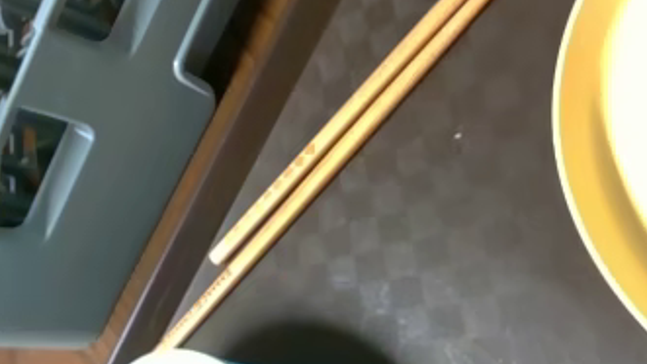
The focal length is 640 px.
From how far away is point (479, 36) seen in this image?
24.3 cm

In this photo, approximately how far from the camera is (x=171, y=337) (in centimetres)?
29.3

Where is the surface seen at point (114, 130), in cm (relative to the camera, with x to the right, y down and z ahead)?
(-9.4, -2.3, 27.4)

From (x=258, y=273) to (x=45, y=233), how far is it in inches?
3.96

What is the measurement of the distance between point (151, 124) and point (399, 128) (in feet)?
0.372

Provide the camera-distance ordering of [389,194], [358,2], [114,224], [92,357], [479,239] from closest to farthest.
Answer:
[479,239] → [389,194] → [358,2] → [114,224] → [92,357]

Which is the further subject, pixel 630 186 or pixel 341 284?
pixel 341 284

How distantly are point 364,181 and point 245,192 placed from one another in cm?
6.0

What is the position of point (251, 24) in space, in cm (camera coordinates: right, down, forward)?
(-3.5, -7.5, 30.2)

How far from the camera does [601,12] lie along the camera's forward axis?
0.207 meters

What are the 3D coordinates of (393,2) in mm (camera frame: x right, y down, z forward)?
(27, -72, 264)

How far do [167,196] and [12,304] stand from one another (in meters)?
0.091

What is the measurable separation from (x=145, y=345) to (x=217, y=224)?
0.243 ft

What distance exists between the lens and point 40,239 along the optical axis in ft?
0.906

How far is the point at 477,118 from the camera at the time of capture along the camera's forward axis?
238 mm

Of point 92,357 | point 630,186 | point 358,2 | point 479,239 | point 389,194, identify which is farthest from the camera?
point 92,357

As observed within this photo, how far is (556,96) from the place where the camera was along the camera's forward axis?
20.6cm

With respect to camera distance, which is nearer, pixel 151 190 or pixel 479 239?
pixel 479 239

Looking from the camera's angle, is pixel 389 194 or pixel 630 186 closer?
pixel 630 186

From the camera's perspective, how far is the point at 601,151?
0.209 m

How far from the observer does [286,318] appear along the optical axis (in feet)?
0.875

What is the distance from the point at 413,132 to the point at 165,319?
0.150m

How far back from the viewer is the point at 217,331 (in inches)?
11.19
